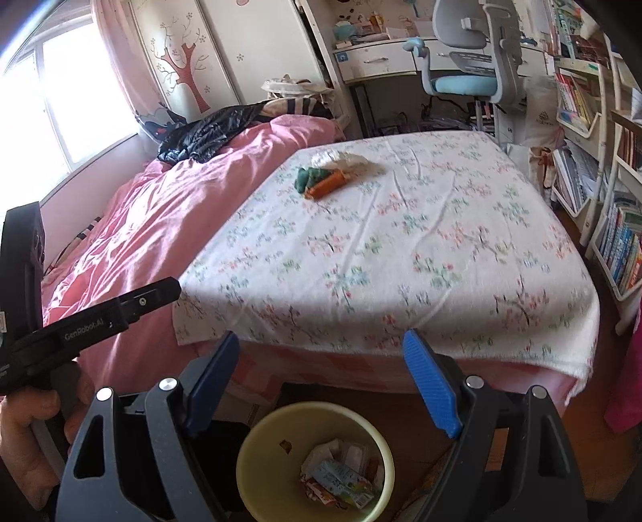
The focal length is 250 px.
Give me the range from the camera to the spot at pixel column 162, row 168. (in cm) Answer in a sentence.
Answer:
The spot at pixel column 162, row 168 appears at a camera distance of 108.6 cm.
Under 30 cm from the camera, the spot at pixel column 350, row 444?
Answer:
no
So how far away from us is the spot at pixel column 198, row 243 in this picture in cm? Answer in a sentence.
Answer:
The z-distance from the camera to the spot at pixel column 198, row 243 is 38.0 cm.
